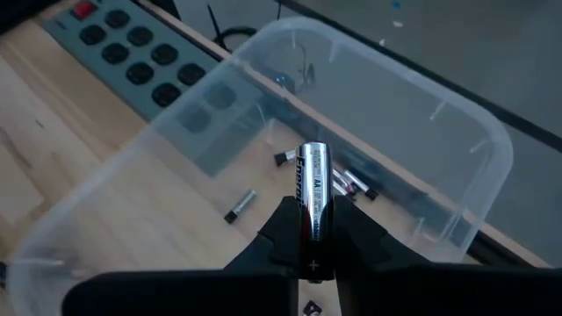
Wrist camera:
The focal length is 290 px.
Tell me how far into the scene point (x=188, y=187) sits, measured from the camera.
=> I'd say 321 millimeters.
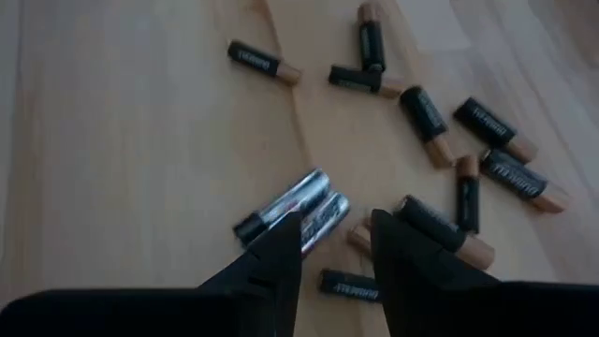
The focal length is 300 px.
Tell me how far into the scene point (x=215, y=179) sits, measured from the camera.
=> I'd say 149 millimeters.
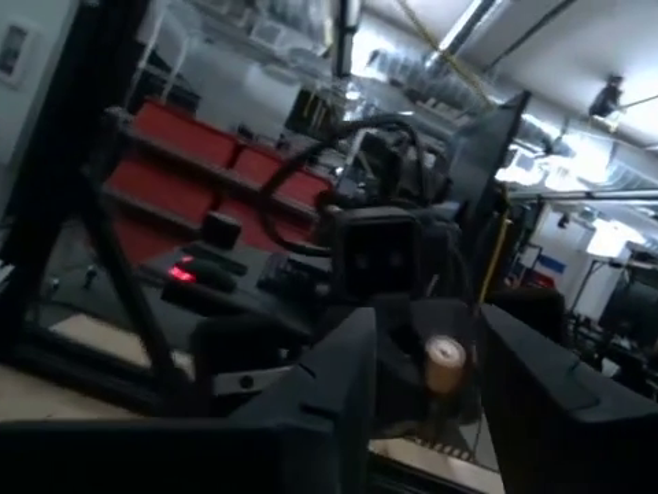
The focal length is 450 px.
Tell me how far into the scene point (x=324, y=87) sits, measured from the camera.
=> I'd say 4193 millimeters.
